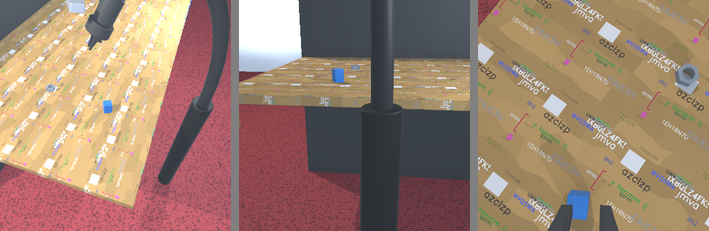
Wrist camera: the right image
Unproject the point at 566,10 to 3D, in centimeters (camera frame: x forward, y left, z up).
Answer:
(42.9, 4.8, 18.8)

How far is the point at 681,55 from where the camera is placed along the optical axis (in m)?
0.409

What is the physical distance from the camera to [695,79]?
15.15 inches

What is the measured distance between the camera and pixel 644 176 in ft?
1.259

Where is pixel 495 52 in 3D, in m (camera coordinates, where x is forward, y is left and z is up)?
(0.424, 0.174, 0.112)

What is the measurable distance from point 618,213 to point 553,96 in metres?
0.219

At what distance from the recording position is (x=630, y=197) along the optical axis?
0.380 metres

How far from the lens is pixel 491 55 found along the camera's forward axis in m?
0.424

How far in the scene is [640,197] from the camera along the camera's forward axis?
0.380 m

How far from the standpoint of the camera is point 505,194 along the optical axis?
1.278ft

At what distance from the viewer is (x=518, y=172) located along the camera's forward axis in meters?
0.393

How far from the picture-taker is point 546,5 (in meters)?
0.432

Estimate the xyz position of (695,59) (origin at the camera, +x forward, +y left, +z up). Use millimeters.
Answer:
(407, -175, 96)
